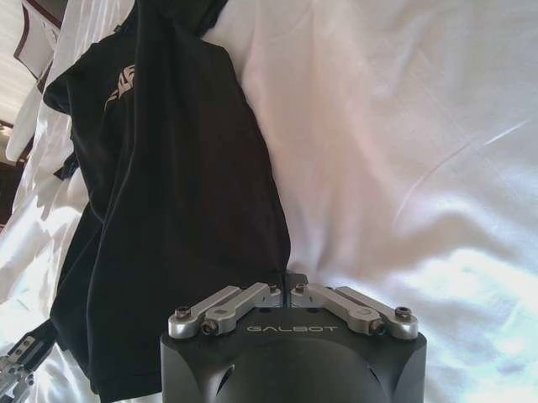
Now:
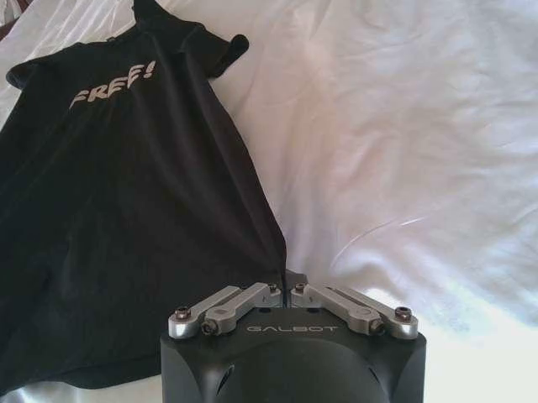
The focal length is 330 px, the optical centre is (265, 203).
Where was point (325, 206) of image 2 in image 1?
[367, 147]
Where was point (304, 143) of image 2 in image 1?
[326, 70]
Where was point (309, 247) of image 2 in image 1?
[357, 207]
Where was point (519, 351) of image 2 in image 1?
out of view
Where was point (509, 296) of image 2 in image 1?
out of view
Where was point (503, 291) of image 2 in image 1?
out of view
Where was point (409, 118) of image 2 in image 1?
out of view
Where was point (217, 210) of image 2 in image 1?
[241, 186]
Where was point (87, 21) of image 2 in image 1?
[101, 22]
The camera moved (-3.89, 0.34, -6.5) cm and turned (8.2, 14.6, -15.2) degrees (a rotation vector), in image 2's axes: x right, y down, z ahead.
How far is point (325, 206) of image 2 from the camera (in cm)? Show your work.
Same point in image 1: (367, 147)
Lens distortion: small
Corrected for the turn = (367, 147) rotated by (-8.2, -14.6, 15.2) degrees = (284, 212)
Disparity in x = 284 - 325 = -41 px
Pixels from centre = 284 - 265 = 19 px
Depth = (focal length · move right - pixels from centre · move ahead) / disparity = (330 · (-3.89) - 19 · (-6.5)) / (-41) = (-1283.7 - (-123.5)) / (-41) = -1160.2 / (-41) = 28.3 cm
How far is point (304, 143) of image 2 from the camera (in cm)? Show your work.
Same point in image 1: (326, 70)
Lens distortion: small
Corrected for the turn = (326, 70) rotated by (-8.2, -14.6, 15.2) degrees = (266, 133)
Disparity in x = 266 - 304 = -38 px
Pixels from centre = 266 - 265 = 1 px
Depth = (focal length · move right - pixels from centre · move ahead) / disparity = (330 · (-3.89) - 1 · (-6.5)) / (-38) = (-1283.7 - (-6.5)) / (-38) = -1277.2 / (-38) = 33.6 cm
